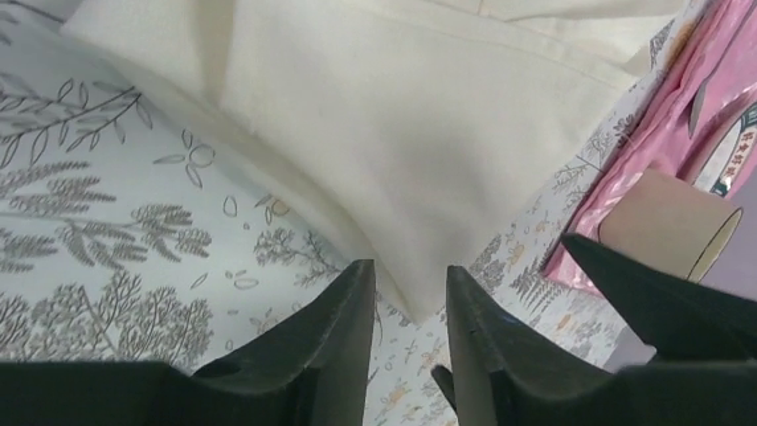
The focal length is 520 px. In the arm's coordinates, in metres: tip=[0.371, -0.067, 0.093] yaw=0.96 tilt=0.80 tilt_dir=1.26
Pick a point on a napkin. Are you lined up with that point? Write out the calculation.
Napkin: at (397, 114)
Going straight down, the gripper lands at: (280, 178)
Offset right in the picture ≈ 0.058 m
Offset up in the picture ≈ 0.005 m
Picture right, in the arm's axes = (cos(yaw), sin(yaw)) = (cos(0.96), sin(0.96)) = (0.574, 0.819)
Picture up, in the arm's axes = (-sin(yaw), cos(yaw)) = (-0.819, 0.574)
Move = offset right * picture right + offset up * picture up = 0.058 * (0.574, 0.819) + 0.005 * (-0.819, 0.574) = (0.029, 0.050) m
Target = tip + move = (0.371, -0.067) + (0.029, 0.050) = (0.400, -0.017) m
Length of the move = sqrt(0.029^2 + 0.050^2) = 0.058 m
Lined up (within 0.02 m)? 0.058 >= 0.02, so no
